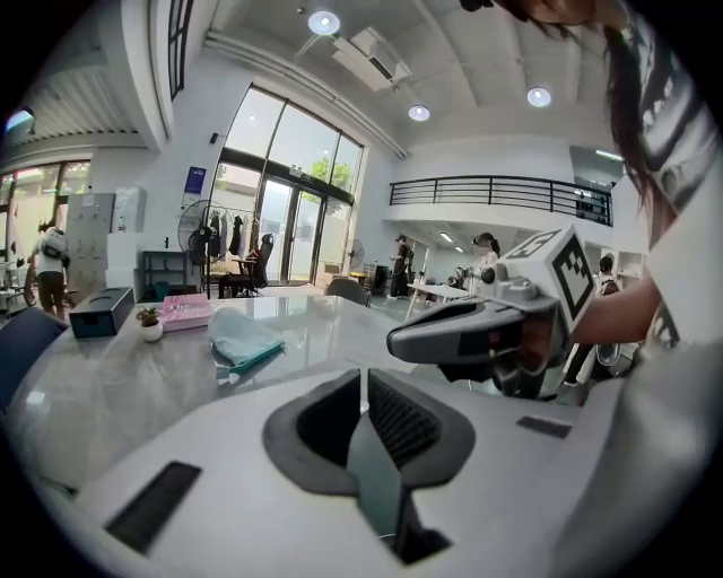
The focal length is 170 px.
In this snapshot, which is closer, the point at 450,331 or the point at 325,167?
the point at 450,331

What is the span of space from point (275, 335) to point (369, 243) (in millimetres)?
4742

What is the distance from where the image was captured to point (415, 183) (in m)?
4.582

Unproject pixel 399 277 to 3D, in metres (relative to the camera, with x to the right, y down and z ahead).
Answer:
(1.026, -0.258, 4.531)

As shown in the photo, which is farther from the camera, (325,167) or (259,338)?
(325,167)

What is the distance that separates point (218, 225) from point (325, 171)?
2.840 metres

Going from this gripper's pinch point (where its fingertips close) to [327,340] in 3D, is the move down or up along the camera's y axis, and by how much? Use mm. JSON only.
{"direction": "down", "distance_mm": 106}

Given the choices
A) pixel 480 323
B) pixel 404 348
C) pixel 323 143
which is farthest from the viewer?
pixel 323 143

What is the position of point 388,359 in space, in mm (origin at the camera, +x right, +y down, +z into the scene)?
(71, 197, 433)

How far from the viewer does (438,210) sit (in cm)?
415.2

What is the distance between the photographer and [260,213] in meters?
3.037

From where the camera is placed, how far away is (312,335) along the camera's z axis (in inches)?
19.46

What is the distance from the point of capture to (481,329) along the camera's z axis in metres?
0.104

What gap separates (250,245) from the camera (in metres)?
2.879

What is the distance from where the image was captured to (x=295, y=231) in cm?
372.6

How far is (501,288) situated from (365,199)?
499.9 cm

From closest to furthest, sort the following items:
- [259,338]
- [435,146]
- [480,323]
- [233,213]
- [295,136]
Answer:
[480,323]
[259,338]
[233,213]
[295,136]
[435,146]

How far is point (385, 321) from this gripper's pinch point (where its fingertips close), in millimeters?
628

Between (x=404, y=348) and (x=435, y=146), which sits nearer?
(x=404, y=348)

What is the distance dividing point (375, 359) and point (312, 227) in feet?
13.548

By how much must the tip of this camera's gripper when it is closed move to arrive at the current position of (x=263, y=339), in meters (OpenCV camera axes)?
(-0.255, 0.080, 0.275)

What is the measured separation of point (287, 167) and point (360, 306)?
3841mm

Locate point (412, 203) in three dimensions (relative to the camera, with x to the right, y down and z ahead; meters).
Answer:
(1.513, -2.447, 4.601)

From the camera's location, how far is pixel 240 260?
2.368 metres

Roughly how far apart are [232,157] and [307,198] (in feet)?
6.145

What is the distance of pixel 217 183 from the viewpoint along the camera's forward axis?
89.47 inches

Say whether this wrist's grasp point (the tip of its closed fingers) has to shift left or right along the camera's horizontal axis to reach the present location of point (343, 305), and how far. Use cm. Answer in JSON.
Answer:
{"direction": "left", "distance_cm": 9.6}
